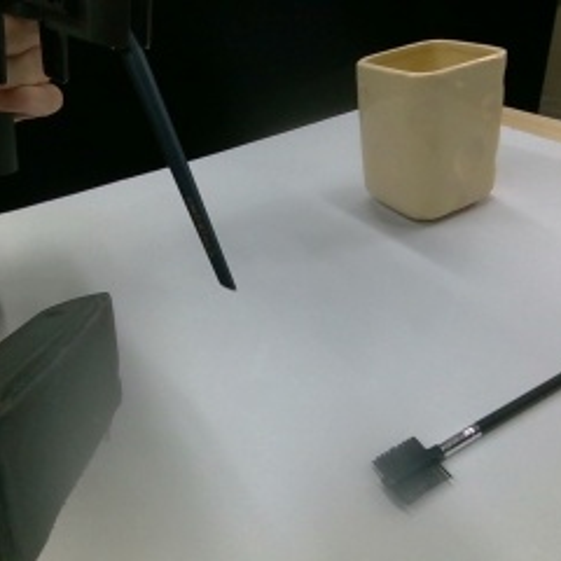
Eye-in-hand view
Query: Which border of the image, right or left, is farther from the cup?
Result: left
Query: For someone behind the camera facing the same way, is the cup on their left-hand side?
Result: no
